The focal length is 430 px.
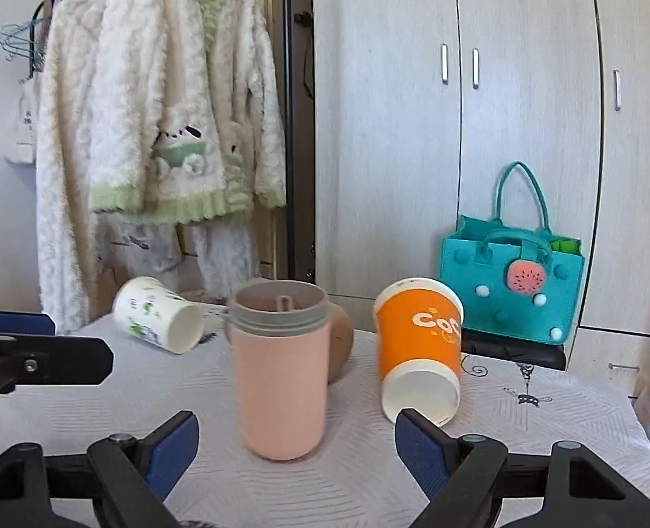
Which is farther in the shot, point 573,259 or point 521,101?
point 521,101

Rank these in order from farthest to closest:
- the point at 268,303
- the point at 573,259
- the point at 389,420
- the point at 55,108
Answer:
the point at 55,108, the point at 573,259, the point at 389,420, the point at 268,303

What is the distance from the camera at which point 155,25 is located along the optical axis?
68.2 cm

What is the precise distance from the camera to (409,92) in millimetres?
951

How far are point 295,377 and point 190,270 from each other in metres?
1.257

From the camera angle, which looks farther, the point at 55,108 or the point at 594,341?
the point at 594,341

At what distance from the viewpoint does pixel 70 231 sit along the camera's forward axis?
34.35 inches

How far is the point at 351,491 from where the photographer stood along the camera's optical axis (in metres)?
0.243

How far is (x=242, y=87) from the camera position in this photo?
0.943 meters

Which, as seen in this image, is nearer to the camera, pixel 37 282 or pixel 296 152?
pixel 296 152

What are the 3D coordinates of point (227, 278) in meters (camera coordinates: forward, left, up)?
(1.162, 0.266, -0.037)

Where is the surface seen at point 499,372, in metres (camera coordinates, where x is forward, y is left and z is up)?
(0.393, -0.174, -0.101)

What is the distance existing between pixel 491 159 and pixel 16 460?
1020 mm

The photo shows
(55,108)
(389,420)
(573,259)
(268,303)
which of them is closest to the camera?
(268,303)

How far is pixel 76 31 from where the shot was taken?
2.625 feet

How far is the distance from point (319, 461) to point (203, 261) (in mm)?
932

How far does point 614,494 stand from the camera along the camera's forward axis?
0.200 feet

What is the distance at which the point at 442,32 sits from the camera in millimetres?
890

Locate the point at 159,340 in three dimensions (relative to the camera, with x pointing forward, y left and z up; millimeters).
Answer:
(398, 162, -72)

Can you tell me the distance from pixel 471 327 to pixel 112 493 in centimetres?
87.3

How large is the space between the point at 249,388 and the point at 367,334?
233 mm

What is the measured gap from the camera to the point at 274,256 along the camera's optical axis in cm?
128.6

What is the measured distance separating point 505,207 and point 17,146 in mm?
1447
